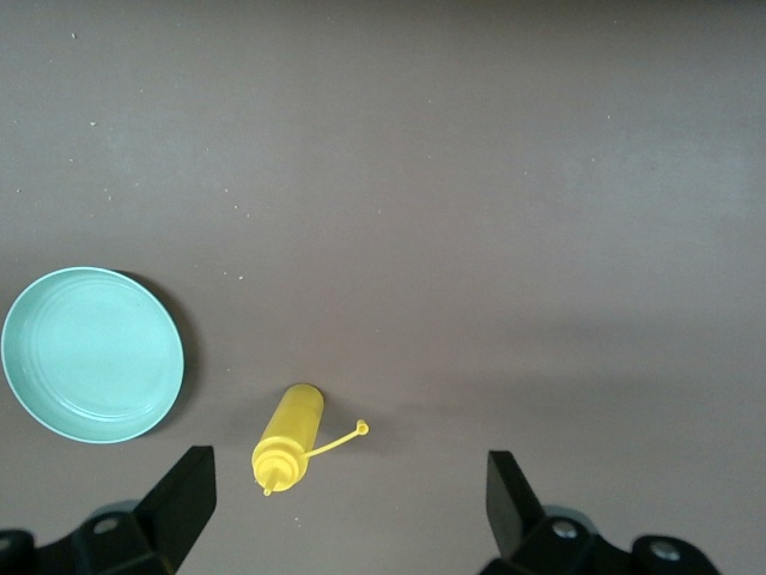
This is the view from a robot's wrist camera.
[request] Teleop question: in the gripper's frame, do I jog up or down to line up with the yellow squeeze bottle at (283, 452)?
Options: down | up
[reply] down
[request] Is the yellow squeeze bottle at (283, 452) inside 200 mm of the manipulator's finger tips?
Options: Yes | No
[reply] No
